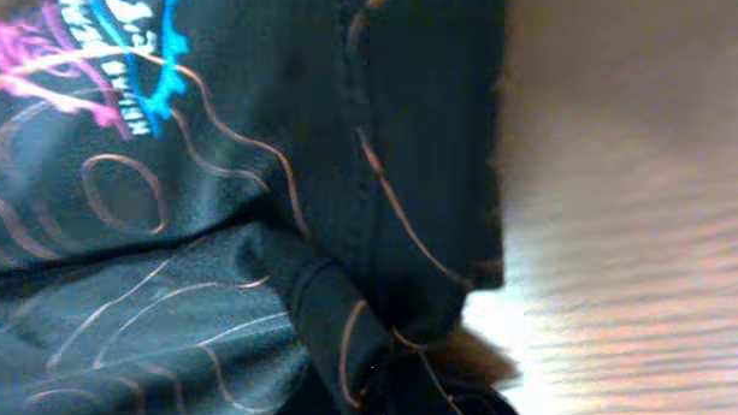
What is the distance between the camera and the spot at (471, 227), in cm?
Around 8.3cm.
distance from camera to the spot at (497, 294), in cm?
Around 9.5cm.
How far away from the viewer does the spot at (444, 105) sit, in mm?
Around 73mm.
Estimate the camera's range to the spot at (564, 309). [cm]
Around 9.5cm.
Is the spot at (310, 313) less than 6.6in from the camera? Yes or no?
Yes.
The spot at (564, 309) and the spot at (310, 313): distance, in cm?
Around 6.1cm.
